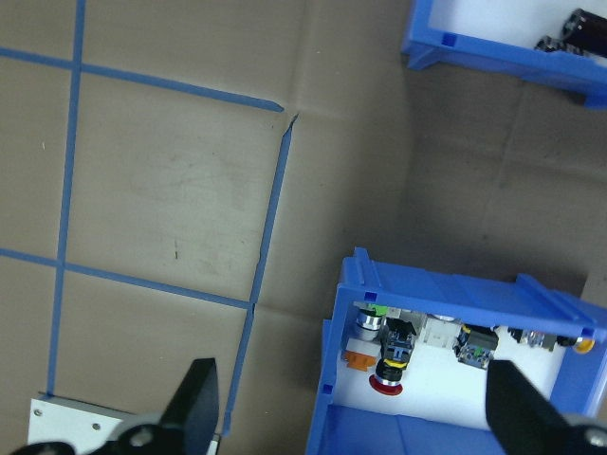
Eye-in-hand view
* **point (430, 154) distance from viewpoint:** 46.5 cm
* **depth at point (162, 132):** 47.7 cm
* **Distance (point (156, 428), point (31, 208)):** 49.8 cm
* **closer one (point (156, 428), point (27, 197)):** point (156, 428)
* **point (31, 208) range from camera:** 50.7 cm
* **range to point (444, 164):** 46.7 cm
